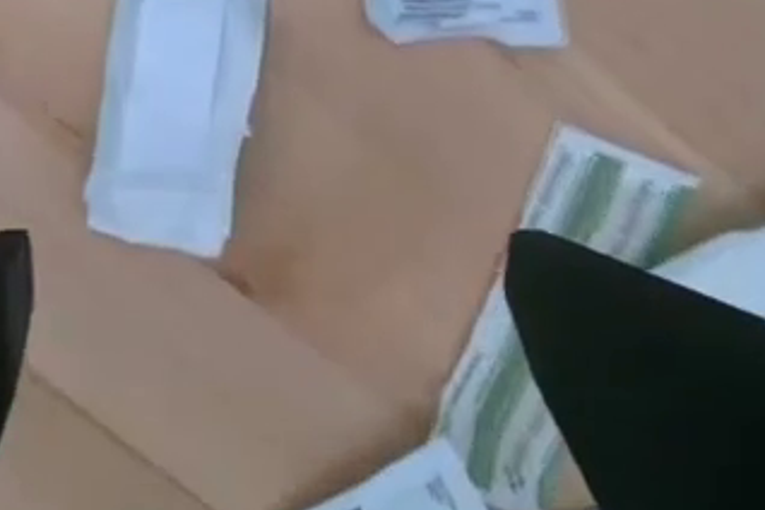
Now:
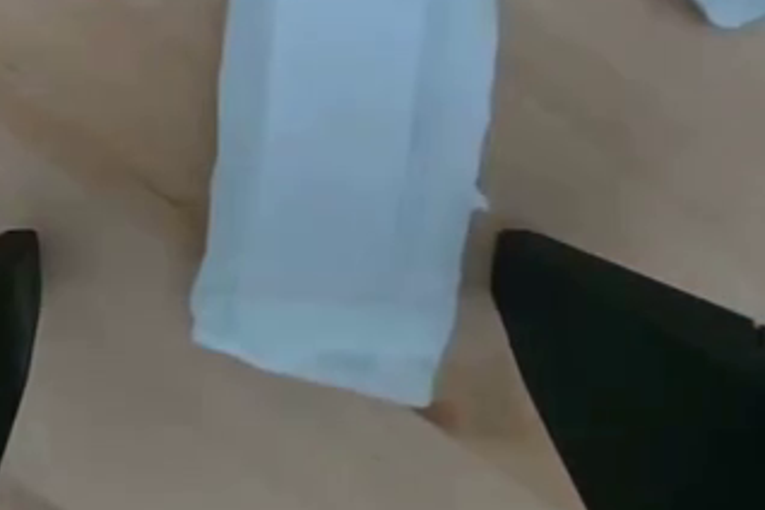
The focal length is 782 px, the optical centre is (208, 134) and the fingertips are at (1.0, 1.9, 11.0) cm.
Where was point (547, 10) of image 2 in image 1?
[300, 31]
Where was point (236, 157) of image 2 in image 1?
[114, 102]
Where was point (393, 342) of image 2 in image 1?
[200, 218]
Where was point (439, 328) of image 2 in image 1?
[225, 206]
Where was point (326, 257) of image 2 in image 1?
[163, 165]
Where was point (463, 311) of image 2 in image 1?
[240, 199]
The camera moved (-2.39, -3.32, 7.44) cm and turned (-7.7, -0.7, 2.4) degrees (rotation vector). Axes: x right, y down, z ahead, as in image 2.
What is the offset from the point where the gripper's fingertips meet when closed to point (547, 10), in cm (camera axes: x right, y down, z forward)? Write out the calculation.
Same point in image 1: (300, 31)
Lens distortion: small
Without the rotation = (300, 31) rotated by (7.7, 0.7, -2.4) degrees = (306, -83)
Disparity in x = 306 − 547 = -241 px
Pixels from centre = 306 − 208 = 98 px
Depth = (focal length × move right − pixels from centre × move ahead) ÷ disparity = (782 × (-2.39) − 98 × 7.44) ÷ (-241) = (-1868.98 − 729.12) ÷ (-241) = -2598.1 ÷ (-241) = 10.8 cm
Right of the camera = (x − centre x) × depth ÷ focal length = (547 − 208) × 10.8 ÷ 782 = 4.7 cm
Down from the camera = (y − centre y) × depth ÷ focal length = (10 − 134) × 10.8 ÷ 782 = -1.7 cm
From the fingertips = (right, down, depth) − fingertips = (4.7, -1.7, 10.8) − (1.0, 1.9, 11.0) = (3.7, -3.6, -0.2) cm
Between the fingers? no
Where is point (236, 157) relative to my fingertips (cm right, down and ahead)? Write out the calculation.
Same point in image 1: (114, 102)
Lens distortion: small
Without the rotation = (114, 102) rotated by (7.7, 0.7, -2.4) degrees = (119, 0)
Disparity in y = 0 − 157 = -157 px
Pixels from centre = 0 − 134 = -134 px
Depth = (focal length × move down − pixels from centre × move ahead) ÷ disparity = (782 × (-3.32) − (-134) × 7.44) ÷ (-157) = (-2596.24 − (-996.96)) ÷ (-157) = -1599.28 ÷ (-157) = 10.2 cm
Right of the camera = (x − centre x) × depth ÷ focal length = (236 − 208) × 10.2 ÷ 782 = 0.4 cm
Down from the camera = (y − centre y) × depth ÷ focal length = (157 − 134) × 10.2 ÷ 782 = 0.3 cm
From the fingertips = (right, down, depth) − fingertips = (0.4, 0.3, 10.2) − (1.0, 1.9, 11.0) = (-0.6, -1.6, -0.8) cm
Between the fingers? maybe
